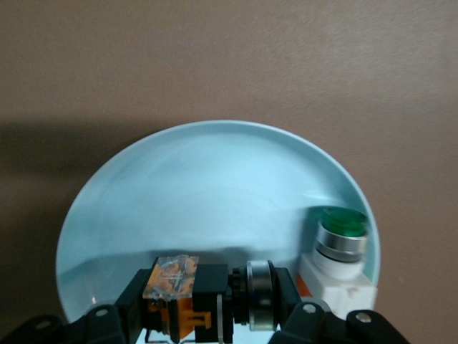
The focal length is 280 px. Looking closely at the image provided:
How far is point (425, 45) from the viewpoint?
151 mm

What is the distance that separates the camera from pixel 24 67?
13.9 cm

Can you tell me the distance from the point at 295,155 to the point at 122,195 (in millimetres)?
100

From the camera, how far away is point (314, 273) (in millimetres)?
159

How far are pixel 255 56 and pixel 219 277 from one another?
115 millimetres

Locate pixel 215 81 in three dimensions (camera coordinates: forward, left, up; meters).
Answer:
(0.148, 0.008, 0.050)

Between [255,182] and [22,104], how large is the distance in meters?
0.131

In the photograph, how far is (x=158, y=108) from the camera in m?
0.149

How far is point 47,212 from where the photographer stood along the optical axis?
0.159 metres

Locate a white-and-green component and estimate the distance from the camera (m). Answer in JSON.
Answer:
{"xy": [340, 247], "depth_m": 0.150}

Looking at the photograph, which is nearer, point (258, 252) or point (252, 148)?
point (252, 148)

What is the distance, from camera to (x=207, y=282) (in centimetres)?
13.3

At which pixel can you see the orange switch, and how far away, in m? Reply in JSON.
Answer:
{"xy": [203, 295], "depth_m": 0.126}

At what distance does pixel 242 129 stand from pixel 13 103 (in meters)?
0.120

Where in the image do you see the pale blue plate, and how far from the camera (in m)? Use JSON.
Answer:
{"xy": [215, 180], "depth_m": 0.160}

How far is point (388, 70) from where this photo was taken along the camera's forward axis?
6.04 inches

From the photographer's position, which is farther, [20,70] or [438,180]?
[438,180]

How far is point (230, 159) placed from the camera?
0.512 ft

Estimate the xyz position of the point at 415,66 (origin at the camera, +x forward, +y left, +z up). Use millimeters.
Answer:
(154, -103, 60)
